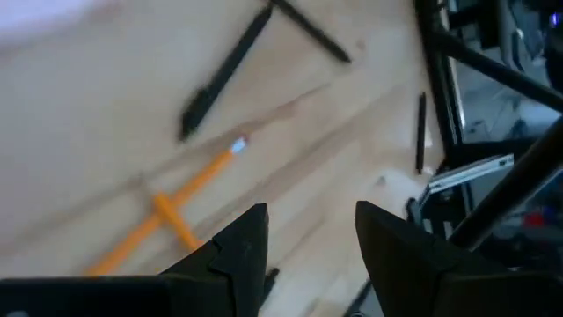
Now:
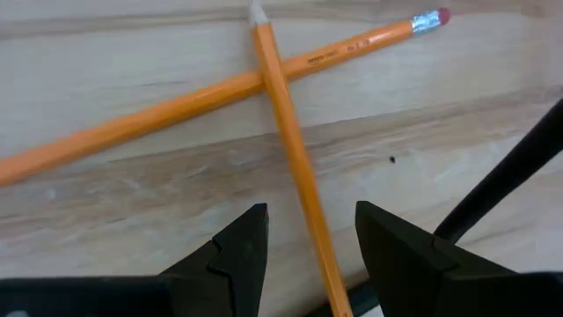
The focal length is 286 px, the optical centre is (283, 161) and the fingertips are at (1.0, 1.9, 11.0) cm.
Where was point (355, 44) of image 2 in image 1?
[206, 173]
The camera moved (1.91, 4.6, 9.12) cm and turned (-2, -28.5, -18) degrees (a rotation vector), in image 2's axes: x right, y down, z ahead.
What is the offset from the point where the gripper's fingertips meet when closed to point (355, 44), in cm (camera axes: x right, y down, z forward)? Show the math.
Same point in image 1: (206, 173)
Lens distortion: small
Without the rotation = (206, 173) rotated by (2, 28.5, 18) degrees = (351, 161)
Disparity in y = 161 - 44 = 117 px
Pixels from centre = 161 - 161 = 0 px
Depth = (focal length * move down - pixels from centre * move ahead) / disparity = (286 * 4.6 - 0 * 9.12) / 117 = (1315.6 - 0) / 117 = 1315.6 / 117 = 11.2 cm
Right of the camera = (x - centre x) * depth / focal length = (355 - 283) * 11.2 / 286 = 2.8 cm
Down from the camera = (y - centre y) * depth / focal length = (44 - 161) * 11.2 / 286 = -4.6 cm
From the fingertips = (right, down, depth) - fingertips = (2.8, -4.6, 11.2) - (1.0, 1.9, 11.0) = (1.8, -6.5, 0.2) cm
Between the fingers? no
